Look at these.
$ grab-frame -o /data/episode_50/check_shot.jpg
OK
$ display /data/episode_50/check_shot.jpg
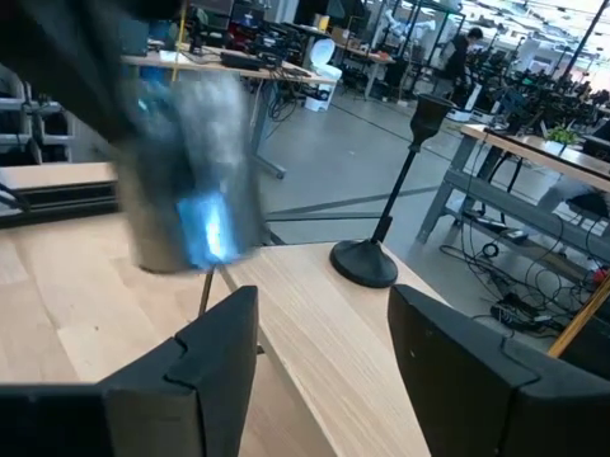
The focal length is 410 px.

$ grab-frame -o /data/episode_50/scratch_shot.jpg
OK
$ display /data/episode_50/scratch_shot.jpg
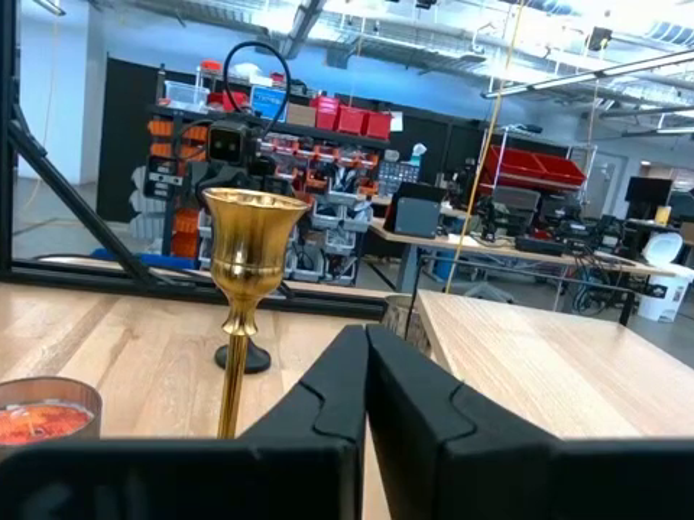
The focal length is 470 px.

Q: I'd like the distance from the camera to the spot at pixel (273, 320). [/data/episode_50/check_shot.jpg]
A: The camera is 302 mm from the spot at pixel (273, 320).
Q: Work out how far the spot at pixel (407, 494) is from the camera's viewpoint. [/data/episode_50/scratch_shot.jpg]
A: About 74 mm from the camera.
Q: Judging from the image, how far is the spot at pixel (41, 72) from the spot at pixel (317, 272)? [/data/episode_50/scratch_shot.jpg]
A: They're about 3183 mm apart.
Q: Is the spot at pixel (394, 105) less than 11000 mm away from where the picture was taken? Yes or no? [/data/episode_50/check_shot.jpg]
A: yes
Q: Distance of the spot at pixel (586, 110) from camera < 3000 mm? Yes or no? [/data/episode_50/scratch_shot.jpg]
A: no
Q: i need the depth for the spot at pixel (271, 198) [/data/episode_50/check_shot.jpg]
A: Its depth is about 2786 mm.
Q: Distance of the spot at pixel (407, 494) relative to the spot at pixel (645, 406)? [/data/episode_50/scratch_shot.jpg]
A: Looks like 260 mm.
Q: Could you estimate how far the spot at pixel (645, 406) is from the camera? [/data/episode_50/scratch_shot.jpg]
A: The spot at pixel (645, 406) sits about 274 mm away.
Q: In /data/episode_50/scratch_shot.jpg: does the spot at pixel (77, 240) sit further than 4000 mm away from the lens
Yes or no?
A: no
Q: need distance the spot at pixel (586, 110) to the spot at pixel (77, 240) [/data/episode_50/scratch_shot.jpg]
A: Straight line: 5020 mm.
